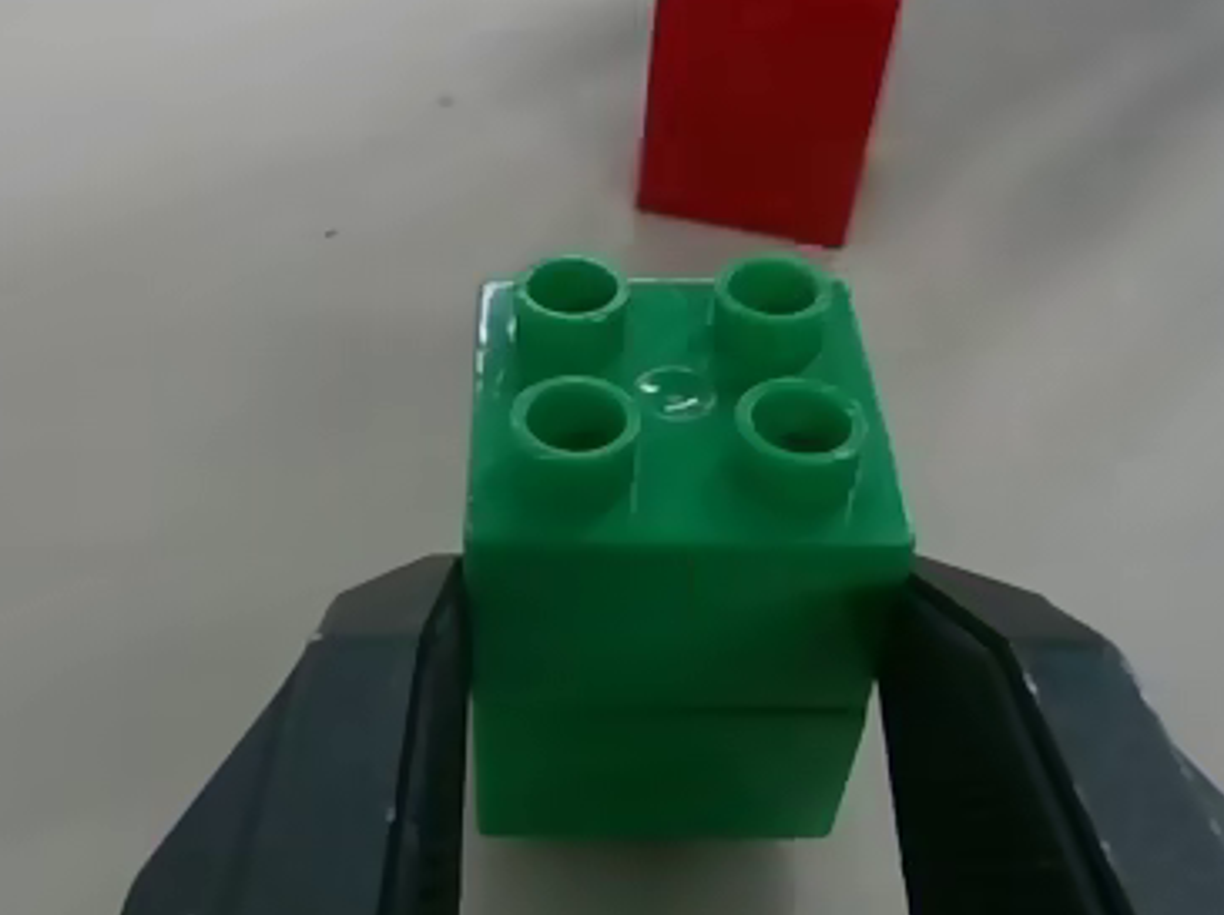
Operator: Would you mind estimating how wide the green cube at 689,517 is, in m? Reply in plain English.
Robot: The physical width of the green cube at 689,517 comes out to 0.031 metres.
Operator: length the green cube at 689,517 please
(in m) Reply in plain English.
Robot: Judging from the image, the green cube at 689,517 is about 0.047 metres long.
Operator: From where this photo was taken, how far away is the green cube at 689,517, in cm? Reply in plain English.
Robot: From where the picture was taken, the green cube at 689,517 is about 9.3 centimetres away.
